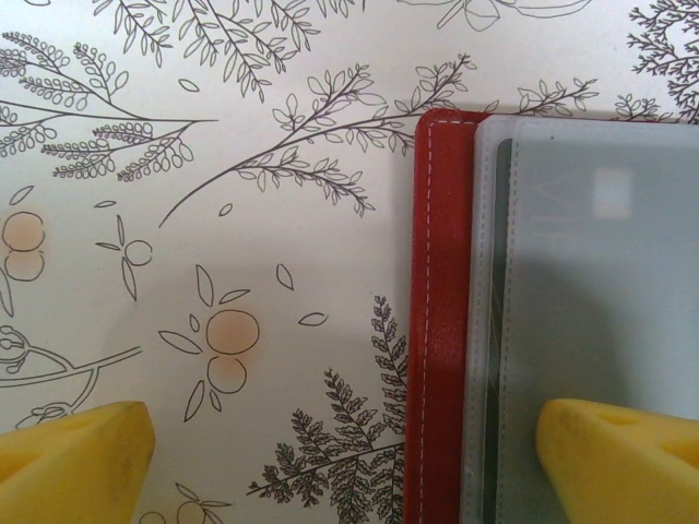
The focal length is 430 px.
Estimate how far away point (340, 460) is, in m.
0.099
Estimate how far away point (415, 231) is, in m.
0.100
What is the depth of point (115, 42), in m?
0.109
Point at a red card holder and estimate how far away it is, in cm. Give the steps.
Pixel: (445, 135)
Opposite edges: (411, 315), (466, 319)
Apparent span = √((466 − 411)² + (319 − 315)²) = 55 px
Physical span ≈ 1.3 cm
Depth = focal length × physical span ÷ apparent span = 430 × 1.3 ÷ 55 = 10.2 cm
